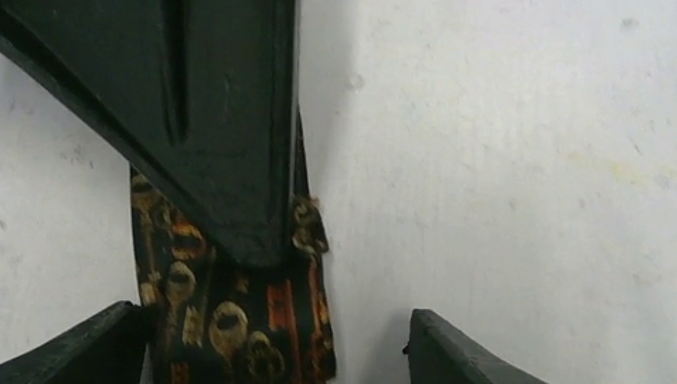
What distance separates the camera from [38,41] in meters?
0.113

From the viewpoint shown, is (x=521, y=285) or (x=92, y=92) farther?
(x=521, y=285)

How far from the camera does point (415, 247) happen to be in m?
0.163

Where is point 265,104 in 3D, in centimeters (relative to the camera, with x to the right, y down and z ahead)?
(-1.4, -1.7, 11.8)

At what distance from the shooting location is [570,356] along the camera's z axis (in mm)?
152

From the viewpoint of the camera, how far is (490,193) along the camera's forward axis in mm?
171

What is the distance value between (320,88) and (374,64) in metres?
0.018

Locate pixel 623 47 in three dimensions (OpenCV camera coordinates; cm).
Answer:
(8.5, -4.3, 19.5)

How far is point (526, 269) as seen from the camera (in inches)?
6.34

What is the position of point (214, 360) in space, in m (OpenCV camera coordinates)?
(-0.029, 0.039, 0.138)

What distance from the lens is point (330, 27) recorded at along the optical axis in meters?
0.194

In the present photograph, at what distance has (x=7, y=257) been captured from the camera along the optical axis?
0.156 metres

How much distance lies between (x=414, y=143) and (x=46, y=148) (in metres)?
0.105

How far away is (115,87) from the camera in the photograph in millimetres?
117

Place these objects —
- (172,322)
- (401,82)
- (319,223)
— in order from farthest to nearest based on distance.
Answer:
(401,82) → (319,223) → (172,322)

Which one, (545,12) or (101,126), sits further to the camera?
(545,12)

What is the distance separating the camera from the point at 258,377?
0.456 ft

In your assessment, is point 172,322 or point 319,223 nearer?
point 172,322

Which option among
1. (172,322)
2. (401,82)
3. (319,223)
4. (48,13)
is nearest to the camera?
(48,13)

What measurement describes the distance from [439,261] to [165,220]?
2.80 inches

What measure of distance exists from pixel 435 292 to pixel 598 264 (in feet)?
0.143

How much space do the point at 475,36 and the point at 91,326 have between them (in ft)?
0.459

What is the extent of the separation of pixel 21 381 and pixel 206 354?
54 millimetres
